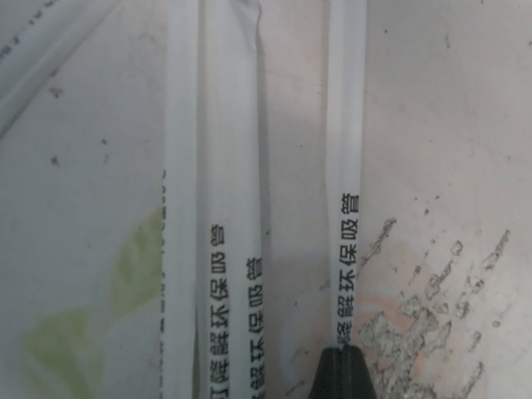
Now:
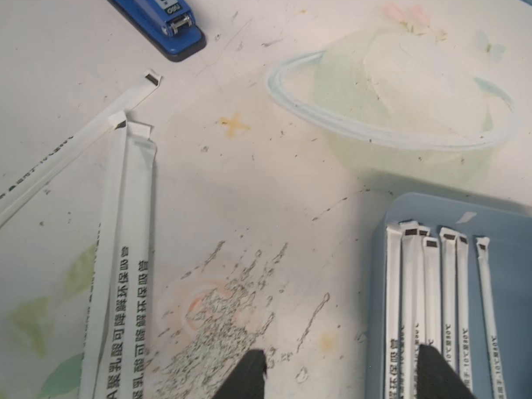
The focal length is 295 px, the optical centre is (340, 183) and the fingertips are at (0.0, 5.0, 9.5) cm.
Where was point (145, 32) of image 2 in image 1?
out of view
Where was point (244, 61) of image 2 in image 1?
out of view
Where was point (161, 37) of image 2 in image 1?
out of view
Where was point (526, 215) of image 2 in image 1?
out of view
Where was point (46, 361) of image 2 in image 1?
out of view
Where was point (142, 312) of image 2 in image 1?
[259, 361]
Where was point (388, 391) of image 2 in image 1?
out of view
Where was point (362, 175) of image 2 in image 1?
out of view
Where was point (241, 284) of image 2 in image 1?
[427, 306]
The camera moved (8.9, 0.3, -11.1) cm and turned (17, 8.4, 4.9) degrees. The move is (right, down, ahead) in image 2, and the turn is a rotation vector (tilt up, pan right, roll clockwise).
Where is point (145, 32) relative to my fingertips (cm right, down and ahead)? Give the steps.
In image 1: out of view, so can't triangulate
Depth by eye ~ 23.8 cm
Right of the camera ~ -15.7 cm
Down from the camera ~ -11.4 cm
Offset = (right, down, depth) - fingertips = (-15.7, -11.4, 23.8) - (0.0, 5.0, 9.5) = (-15.7, -16.4, 14.3) cm
If I closed now, would that point be between the fingertips? no
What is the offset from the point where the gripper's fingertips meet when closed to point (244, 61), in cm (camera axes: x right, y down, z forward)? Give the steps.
In image 1: out of view, so can't triangulate
Depth by eye ~ 26.1 cm
Right of the camera ~ -8.5 cm
Down from the camera ~ -10.1 cm
Offset = (right, down, depth) - fingertips = (-8.5, -10.1, 26.1) - (0.0, 5.0, 9.5) = (-8.5, -15.1, 16.6) cm
If I closed now, would that point be between the fingertips? no
